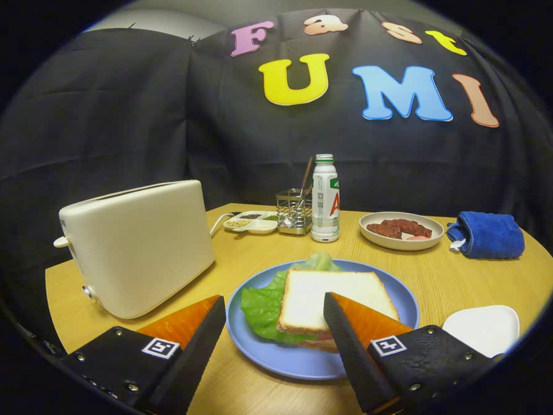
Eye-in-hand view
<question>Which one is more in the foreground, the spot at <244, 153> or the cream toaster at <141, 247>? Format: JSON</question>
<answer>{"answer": "cream toaster at <141, 247>"}</answer>
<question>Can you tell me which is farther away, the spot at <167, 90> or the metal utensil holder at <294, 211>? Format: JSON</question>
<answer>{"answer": "spot at <167, 90>"}</answer>
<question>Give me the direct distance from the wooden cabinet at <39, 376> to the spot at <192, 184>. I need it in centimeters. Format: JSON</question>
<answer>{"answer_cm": null}</answer>
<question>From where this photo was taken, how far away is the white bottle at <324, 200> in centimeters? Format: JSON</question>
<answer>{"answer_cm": 41.5}</answer>
